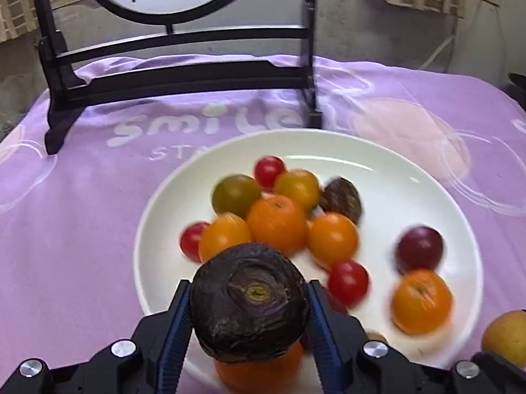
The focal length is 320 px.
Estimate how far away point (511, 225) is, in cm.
24.4
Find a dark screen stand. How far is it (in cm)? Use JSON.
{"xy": [70, 94], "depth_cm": 38.0}
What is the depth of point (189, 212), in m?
0.256
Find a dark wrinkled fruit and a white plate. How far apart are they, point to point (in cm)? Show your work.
Dark wrinkled fruit: at (248, 296), depth ≈ 10.5 cm
White plate: at (400, 196), depth ≈ 26.6 cm
Difference across the image ≈ 14.5 cm
Depth difference = 26.6 - 10.5 = 16.1 cm
Distance = sqrt(difference across the image^2 + depth difference^2) = sqrt(14.5^2 + 16.1^2) = 21.7 cm
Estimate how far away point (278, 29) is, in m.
0.332
